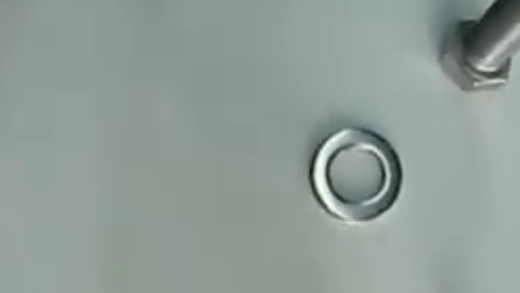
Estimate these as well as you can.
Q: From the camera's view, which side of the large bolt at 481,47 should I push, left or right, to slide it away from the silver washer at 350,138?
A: Left
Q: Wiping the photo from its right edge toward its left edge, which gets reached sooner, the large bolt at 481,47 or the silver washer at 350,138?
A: The large bolt
